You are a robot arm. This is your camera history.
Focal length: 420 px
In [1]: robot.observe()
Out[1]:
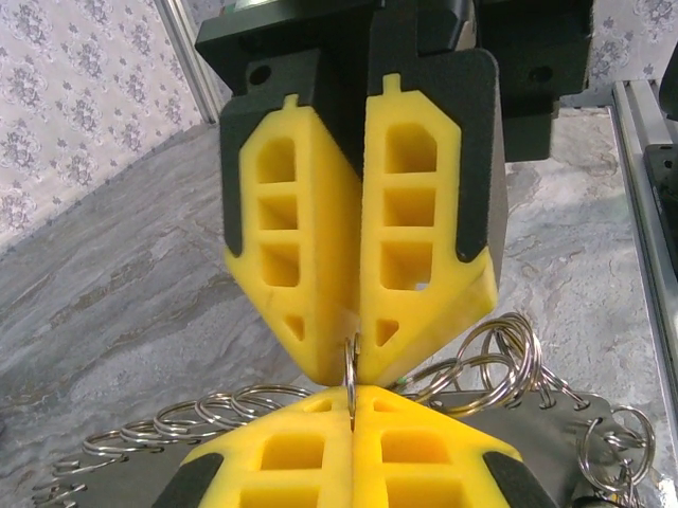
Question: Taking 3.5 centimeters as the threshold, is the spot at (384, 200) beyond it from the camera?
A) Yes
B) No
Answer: A)

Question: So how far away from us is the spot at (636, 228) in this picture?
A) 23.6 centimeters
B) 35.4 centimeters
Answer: B)

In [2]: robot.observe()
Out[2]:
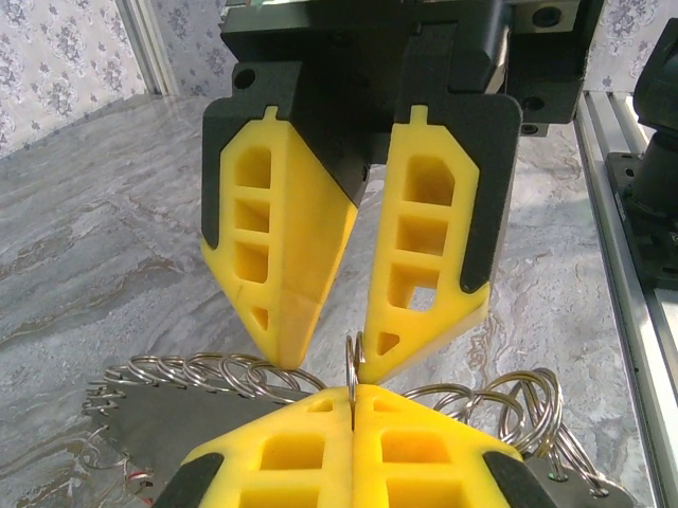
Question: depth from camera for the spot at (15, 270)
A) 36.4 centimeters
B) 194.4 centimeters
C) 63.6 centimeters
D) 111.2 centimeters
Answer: A)

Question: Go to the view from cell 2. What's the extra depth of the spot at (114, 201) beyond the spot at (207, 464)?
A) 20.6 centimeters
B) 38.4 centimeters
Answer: B)

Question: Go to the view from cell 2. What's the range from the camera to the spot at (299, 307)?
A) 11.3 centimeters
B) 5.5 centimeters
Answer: A)

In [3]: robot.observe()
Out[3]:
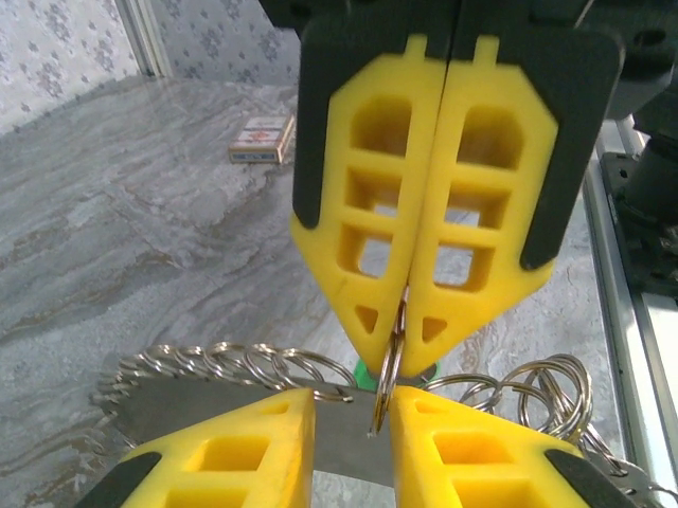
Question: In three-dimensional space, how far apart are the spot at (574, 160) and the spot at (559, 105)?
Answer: 0.9 centimeters

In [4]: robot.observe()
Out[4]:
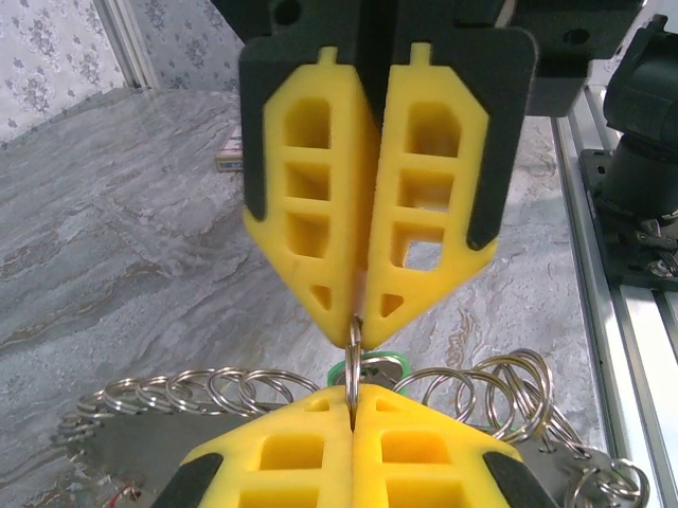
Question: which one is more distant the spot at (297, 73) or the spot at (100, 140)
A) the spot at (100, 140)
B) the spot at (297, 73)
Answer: A)

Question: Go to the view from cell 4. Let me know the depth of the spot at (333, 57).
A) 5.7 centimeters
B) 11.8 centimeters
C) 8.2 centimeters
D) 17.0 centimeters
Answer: C)

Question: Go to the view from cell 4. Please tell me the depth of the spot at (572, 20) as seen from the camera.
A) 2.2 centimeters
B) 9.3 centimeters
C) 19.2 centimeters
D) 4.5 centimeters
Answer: B)

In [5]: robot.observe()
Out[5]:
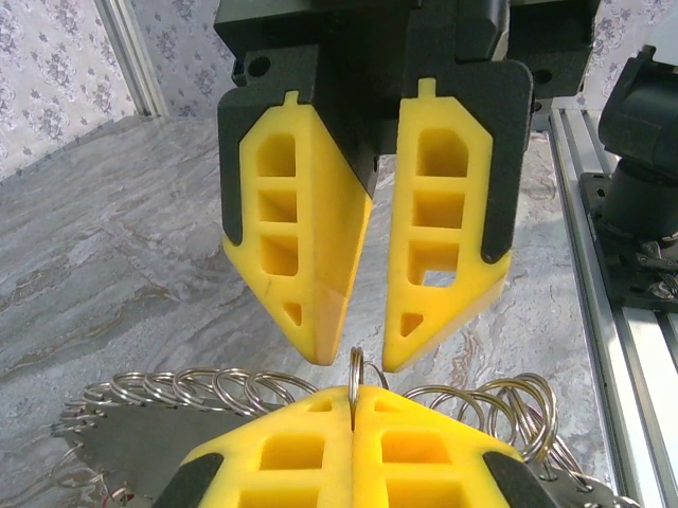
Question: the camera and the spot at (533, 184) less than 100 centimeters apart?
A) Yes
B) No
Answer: A)

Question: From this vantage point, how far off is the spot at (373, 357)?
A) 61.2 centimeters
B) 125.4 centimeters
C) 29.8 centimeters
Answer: C)

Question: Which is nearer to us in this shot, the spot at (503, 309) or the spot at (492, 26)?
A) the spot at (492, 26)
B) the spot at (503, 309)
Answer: A)

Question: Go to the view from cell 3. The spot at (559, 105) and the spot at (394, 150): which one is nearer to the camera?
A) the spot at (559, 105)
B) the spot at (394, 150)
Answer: A)

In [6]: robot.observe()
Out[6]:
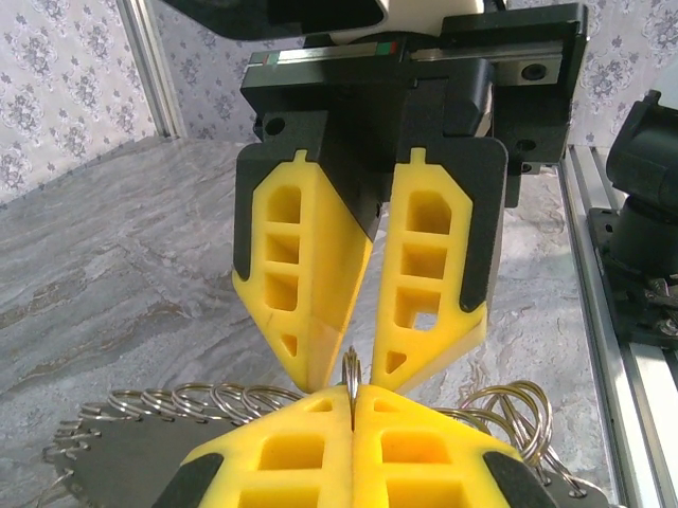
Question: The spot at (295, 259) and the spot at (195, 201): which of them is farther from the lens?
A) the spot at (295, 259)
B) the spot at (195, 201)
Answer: B)

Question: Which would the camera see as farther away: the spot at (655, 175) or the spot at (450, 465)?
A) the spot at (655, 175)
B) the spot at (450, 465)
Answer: A)

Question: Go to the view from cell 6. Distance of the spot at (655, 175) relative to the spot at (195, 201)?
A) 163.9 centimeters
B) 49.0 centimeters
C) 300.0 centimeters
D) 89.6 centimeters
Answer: B)

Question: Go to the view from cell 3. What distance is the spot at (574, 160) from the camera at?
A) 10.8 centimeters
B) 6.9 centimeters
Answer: B)

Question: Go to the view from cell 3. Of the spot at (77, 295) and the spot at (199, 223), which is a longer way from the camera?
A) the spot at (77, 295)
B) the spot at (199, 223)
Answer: B)

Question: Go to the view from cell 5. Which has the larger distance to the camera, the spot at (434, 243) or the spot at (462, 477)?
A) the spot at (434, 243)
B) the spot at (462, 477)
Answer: A)

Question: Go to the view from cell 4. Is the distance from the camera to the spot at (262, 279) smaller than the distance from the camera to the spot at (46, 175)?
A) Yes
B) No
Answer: A)

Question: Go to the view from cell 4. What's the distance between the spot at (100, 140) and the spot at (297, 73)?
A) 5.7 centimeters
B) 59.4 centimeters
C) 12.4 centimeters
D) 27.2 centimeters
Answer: B)

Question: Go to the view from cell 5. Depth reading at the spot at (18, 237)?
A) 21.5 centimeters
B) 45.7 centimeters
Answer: B)

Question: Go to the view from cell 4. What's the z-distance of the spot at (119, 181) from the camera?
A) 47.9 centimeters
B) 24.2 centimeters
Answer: A)

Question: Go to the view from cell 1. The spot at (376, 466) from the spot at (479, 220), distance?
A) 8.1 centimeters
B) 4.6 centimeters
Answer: B)

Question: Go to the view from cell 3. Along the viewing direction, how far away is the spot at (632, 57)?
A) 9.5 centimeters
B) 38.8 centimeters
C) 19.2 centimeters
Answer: A)

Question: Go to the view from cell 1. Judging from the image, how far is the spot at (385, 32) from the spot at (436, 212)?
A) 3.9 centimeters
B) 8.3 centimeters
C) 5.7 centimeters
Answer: A)

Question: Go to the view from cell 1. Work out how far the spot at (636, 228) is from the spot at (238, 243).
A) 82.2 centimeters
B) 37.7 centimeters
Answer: B)

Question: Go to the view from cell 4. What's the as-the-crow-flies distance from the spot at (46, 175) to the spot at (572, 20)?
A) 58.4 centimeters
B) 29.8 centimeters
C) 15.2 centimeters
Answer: A)

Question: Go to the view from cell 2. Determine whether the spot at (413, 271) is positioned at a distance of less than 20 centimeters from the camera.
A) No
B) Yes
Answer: B)

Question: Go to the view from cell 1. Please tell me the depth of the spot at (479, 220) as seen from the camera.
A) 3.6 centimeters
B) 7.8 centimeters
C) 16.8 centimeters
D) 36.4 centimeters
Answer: B)

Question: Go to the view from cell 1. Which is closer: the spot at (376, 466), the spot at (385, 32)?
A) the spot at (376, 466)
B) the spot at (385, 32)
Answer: A)

